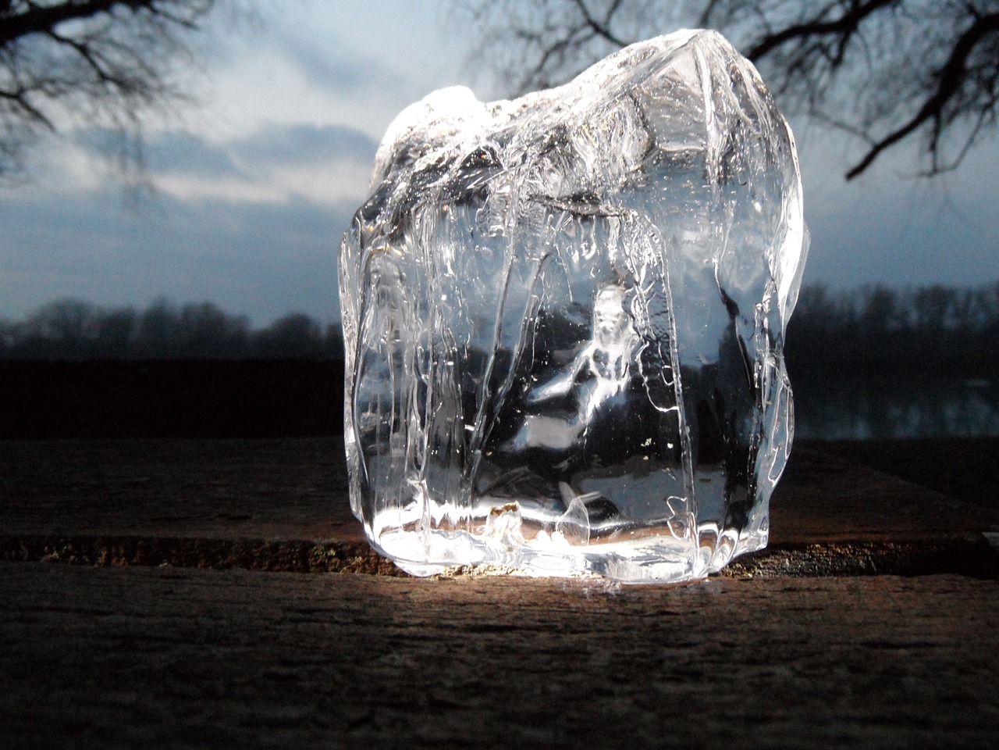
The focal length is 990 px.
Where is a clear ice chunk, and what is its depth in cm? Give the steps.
Location: (575, 319)
Edge pixels: (488, 563), (684, 31)
Apparent size = √((684 - 488)² + (563 - 31)²) = 567 px
True size ≈ 13.5 cm
Depth = focal length · true size / apparent size = 990 · 13.5 / 567 = 23.6 cm
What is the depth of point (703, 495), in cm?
22.7
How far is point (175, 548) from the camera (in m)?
0.271
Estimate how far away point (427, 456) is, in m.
0.239
